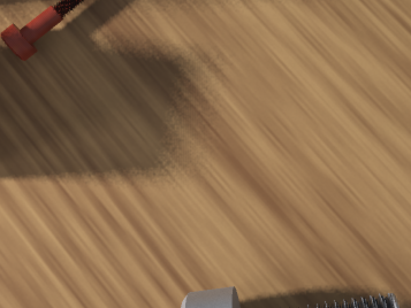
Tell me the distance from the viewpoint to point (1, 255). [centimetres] 21.1
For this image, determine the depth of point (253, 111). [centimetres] 20.8
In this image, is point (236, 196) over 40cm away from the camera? no
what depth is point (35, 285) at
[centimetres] 20.8
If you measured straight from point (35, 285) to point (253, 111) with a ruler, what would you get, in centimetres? 8.6
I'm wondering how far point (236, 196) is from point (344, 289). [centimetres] 4.4
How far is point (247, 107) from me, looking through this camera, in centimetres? 20.8
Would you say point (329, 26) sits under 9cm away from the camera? no
